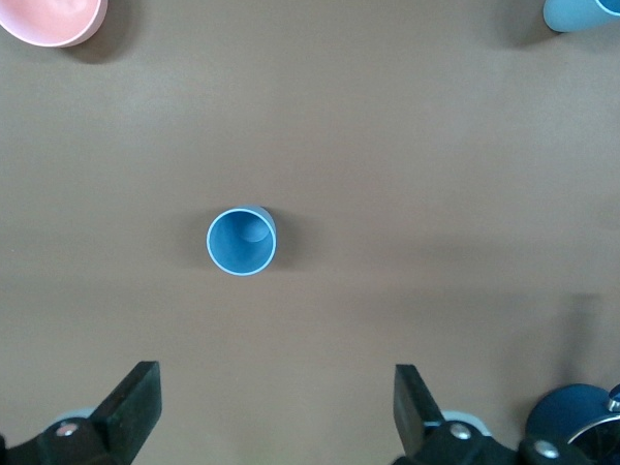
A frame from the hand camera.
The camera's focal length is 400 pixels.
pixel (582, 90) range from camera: 0.53 m
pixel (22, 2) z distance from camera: 0.47 m
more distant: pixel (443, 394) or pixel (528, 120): pixel (443, 394)
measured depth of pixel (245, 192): 0.55 m
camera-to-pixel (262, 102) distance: 0.52 m
